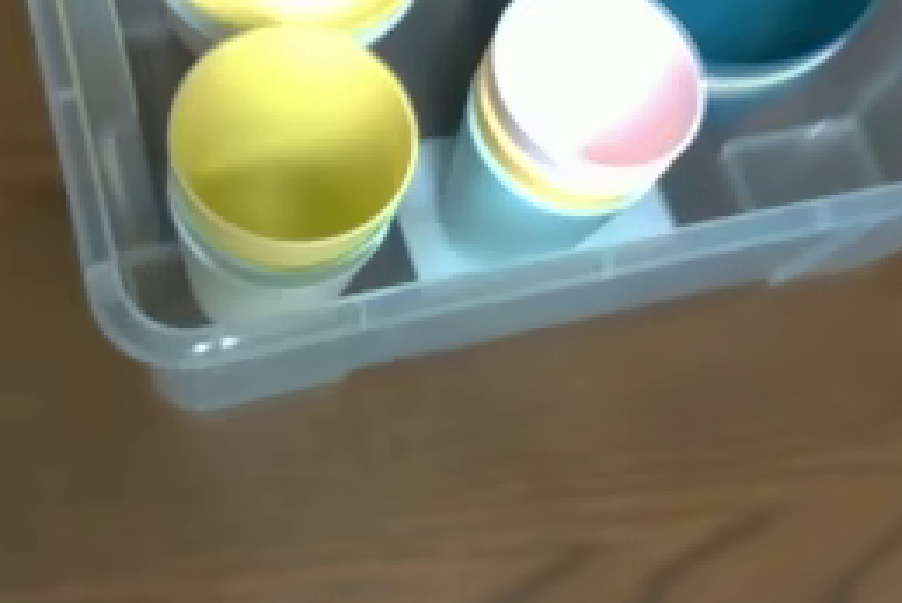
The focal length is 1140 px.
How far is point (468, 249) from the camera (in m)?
0.469
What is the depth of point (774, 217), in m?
0.369
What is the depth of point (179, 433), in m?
0.440
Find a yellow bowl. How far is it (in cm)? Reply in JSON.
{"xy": [290, 113], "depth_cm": 36.3}
